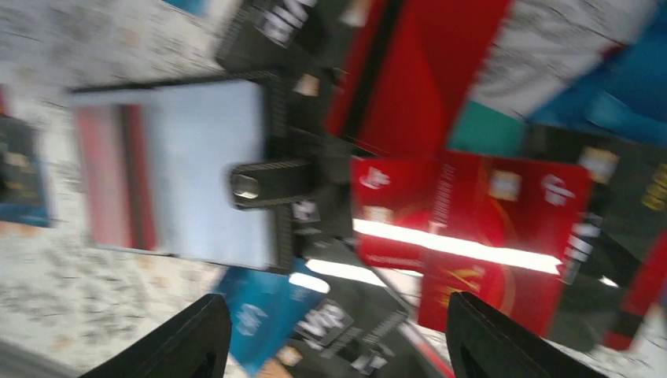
Turned a quarter turn counterclockwise, would the black VIP card at (617,232) sit above the red VIP card at (510,201) in the picture? Return JSON.
Answer:
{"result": "yes"}
Looking from the camera, where would a wedge on the black VIP card at (617,232) stop it from drifting sideways into the large blue VIP card at (270,298), right or left? Return JSON.
Answer:
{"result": "left"}
In 'the large blue VIP card at (270,298) is ___ the camera than the black VIP card at (617,232)', which phrase, farther from or closer to, would make the sentence right? Return JSON.
Answer:
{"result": "farther from"}
If you faced the camera, which of your ears, left or right, would be farther from the red VIP card at (510,201)? Return JSON.
Answer:
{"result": "right"}
With the camera's rightward direction counted as positive, is the sideways correction the gripper needs to line up with the large blue VIP card at (270,298) negative or positive? Return JSON.
Answer:
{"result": "negative"}
